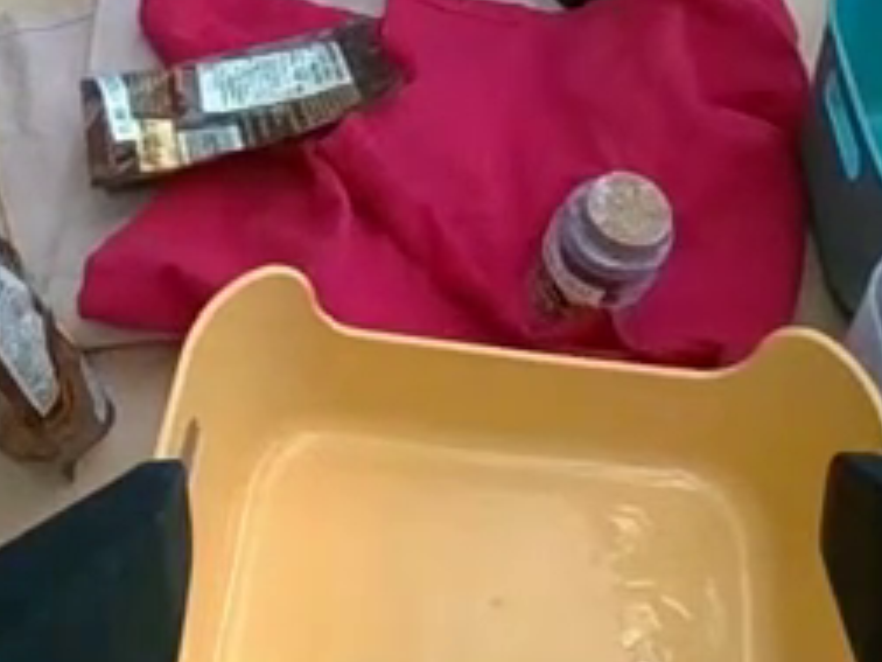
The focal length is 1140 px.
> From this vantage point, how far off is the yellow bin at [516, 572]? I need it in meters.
0.382 meters.
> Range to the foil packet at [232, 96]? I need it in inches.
18.0 inches.
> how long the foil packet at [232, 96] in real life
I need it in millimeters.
127 millimeters.
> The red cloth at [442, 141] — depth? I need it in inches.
17.9 inches.
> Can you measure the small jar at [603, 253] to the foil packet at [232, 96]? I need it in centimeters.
16.6 centimeters.
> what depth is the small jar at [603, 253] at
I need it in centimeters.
38.8 centimeters.
